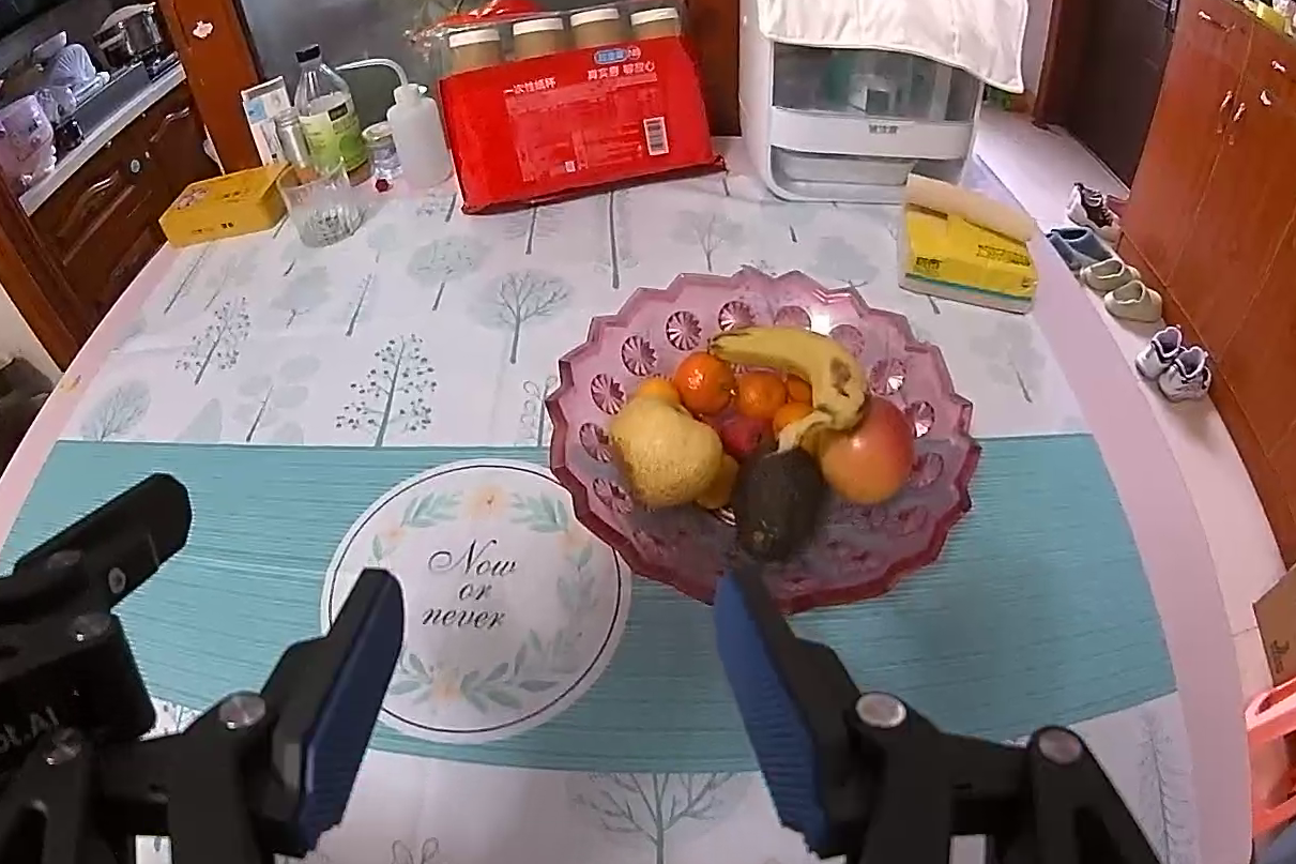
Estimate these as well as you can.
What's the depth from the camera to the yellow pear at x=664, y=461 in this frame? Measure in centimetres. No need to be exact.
36 centimetres

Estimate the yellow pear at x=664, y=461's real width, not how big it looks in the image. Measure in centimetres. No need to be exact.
6 centimetres

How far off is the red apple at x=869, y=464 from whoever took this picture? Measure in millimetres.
351 millimetres

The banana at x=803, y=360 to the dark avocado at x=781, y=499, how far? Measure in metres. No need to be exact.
0.09 metres

